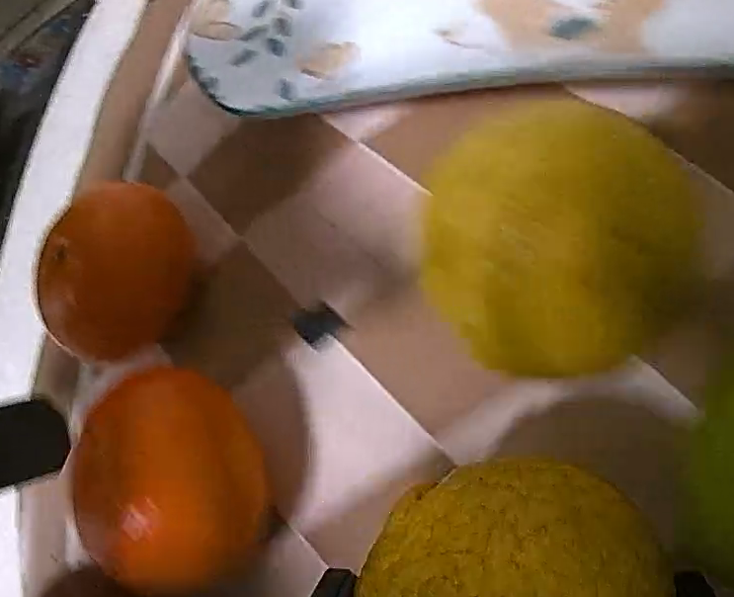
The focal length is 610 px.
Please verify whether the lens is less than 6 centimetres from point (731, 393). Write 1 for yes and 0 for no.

0

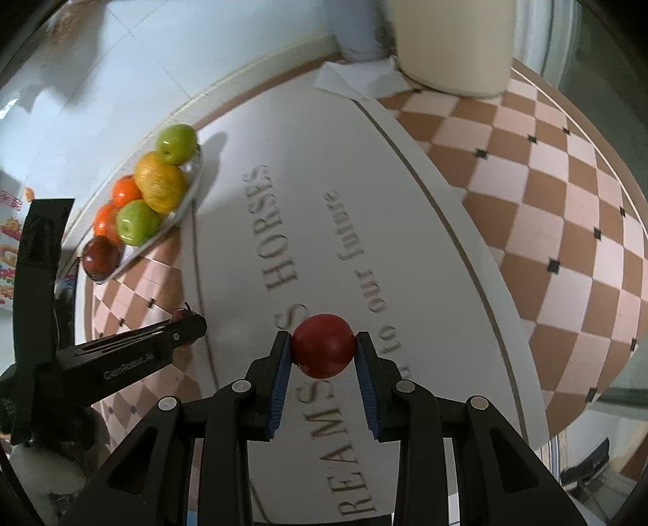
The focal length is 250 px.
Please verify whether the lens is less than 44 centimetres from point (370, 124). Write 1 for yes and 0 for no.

1

